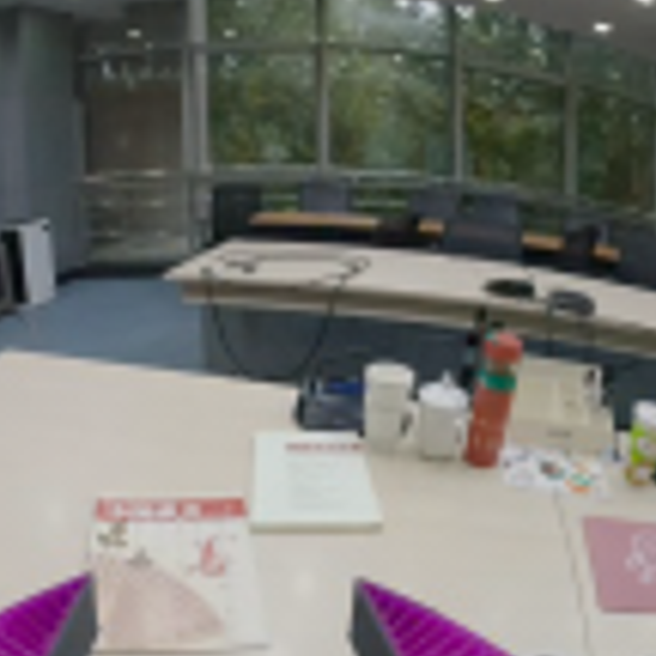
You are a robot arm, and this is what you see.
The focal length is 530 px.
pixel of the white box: (318, 476)
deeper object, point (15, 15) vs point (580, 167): Point (580, 167)
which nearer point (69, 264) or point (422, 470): Point (422, 470)
